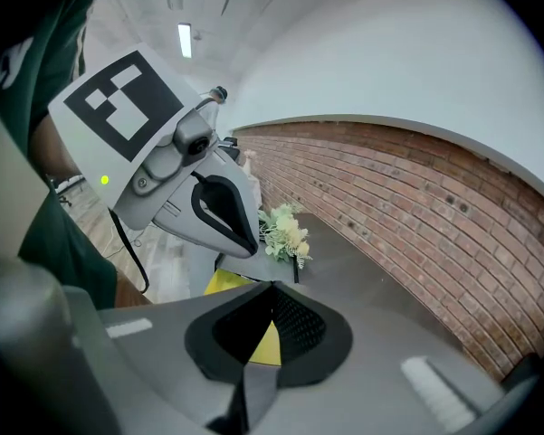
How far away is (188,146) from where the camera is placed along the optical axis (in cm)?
7.8

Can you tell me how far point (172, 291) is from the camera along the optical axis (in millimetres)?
871

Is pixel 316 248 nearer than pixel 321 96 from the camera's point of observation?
Yes

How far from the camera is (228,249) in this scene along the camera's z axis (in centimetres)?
12.7

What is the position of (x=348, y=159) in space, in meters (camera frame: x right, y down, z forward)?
(0.484, -0.365, 0.756)

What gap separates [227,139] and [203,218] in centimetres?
316.0

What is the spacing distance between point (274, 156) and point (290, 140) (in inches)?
11.86

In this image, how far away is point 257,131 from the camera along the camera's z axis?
6.458ft

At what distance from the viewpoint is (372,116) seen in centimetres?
49.2

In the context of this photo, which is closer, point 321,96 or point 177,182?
point 177,182

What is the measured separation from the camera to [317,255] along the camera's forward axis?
562 mm

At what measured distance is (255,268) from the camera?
345 mm

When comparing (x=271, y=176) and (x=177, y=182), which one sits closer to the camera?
(x=177, y=182)

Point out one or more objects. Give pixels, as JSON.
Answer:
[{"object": "brick wall", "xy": [421, 205]}]

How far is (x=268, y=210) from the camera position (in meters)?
1.620

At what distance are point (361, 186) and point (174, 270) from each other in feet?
5.153

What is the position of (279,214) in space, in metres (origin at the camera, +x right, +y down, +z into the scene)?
(0.024, -0.009, 0.450)

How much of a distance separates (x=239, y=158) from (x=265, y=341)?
2.981 meters
